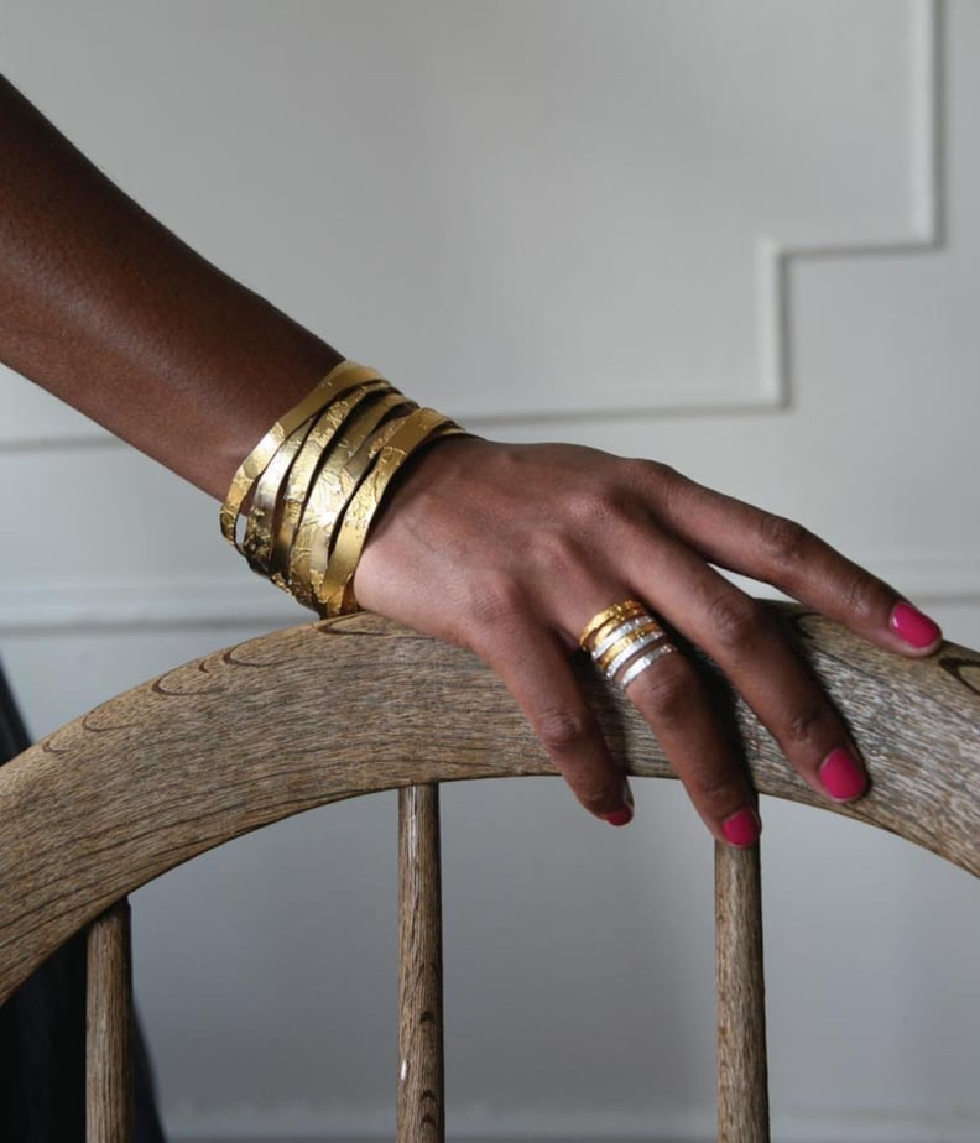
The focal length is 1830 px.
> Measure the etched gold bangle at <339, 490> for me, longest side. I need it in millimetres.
roughly 61 mm
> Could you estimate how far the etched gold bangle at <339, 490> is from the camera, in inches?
roughly 19.5 in
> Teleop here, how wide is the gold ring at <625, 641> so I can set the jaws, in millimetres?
roughly 22 mm
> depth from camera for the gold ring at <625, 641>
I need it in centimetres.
roughly 45.3 cm
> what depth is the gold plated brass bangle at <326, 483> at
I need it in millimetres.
roughly 494 mm
